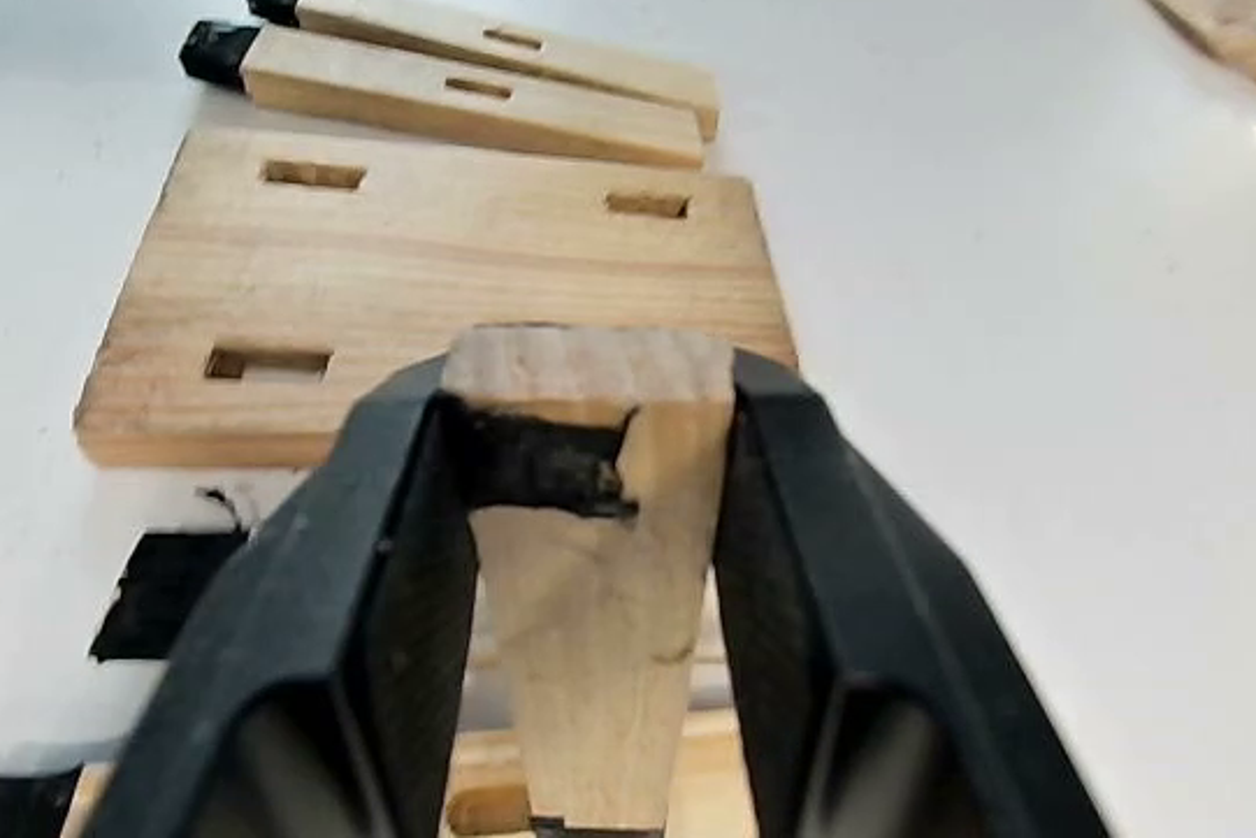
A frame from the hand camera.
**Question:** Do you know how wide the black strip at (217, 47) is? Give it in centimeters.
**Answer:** Roughly 2.7 cm

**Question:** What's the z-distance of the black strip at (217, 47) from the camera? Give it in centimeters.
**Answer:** Roughly 31.0 cm

